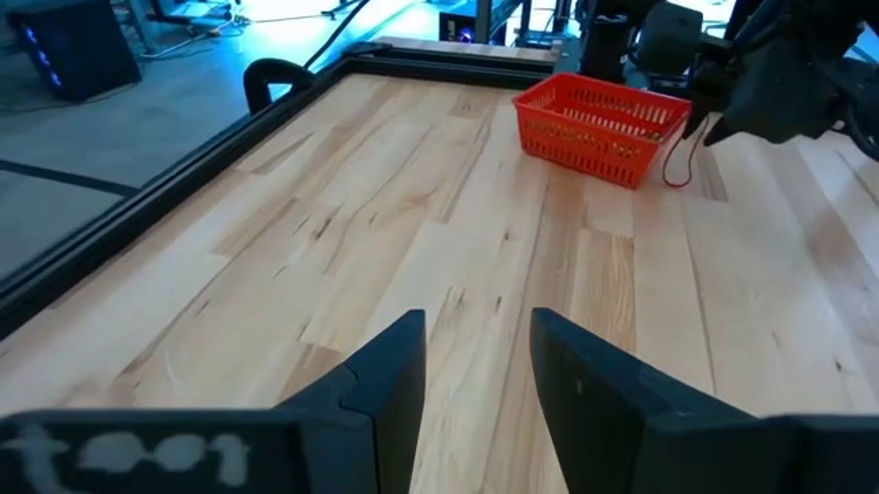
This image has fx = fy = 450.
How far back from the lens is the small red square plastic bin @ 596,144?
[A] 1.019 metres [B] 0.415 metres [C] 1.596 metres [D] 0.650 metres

[B]

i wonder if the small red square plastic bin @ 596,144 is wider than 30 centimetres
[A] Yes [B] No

[B]

